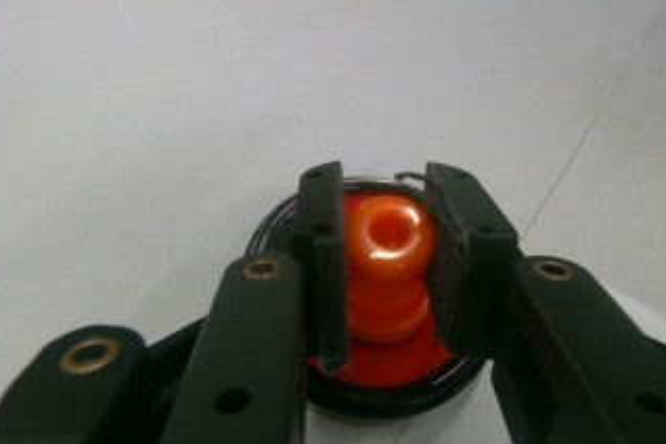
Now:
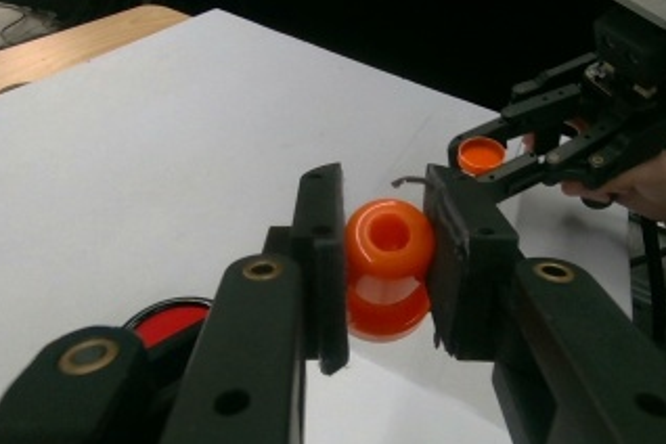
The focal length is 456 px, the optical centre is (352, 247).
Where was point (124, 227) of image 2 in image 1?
[260, 53]
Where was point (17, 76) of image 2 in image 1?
out of view
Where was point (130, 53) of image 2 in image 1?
out of view
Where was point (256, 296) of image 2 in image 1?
on the gripper
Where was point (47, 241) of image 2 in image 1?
[146, 64]
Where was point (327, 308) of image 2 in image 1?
on the gripper
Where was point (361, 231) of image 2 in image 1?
moved
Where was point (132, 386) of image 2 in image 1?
on the gripper
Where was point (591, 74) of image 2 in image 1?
out of view
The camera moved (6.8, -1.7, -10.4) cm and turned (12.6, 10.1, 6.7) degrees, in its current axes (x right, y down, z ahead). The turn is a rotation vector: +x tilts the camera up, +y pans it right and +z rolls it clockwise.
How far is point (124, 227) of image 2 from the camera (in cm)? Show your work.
Match in image 1: (260, 53)
Lens distortion: small
Corrected for the turn = (260, 53) rotated by (-12.6, -10.1, -6.7) degrees = (165, 172)
Shift in y = 172 - 227 = -55 px
Pixels from centre = 172 - 247 = -75 px
Depth = (focal length * move down - pixels from centre * move ahead) / shift = (456 * (-1.7) - (-75) * (-10.4)) / (-55) = (-775.2 - 780) / (-55) = -1555.2 / (-55) = 28.3 cm
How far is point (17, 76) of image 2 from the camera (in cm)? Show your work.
Match in image 1: out of view, so can't triangulate
Depth by eye: about 40.5 cm
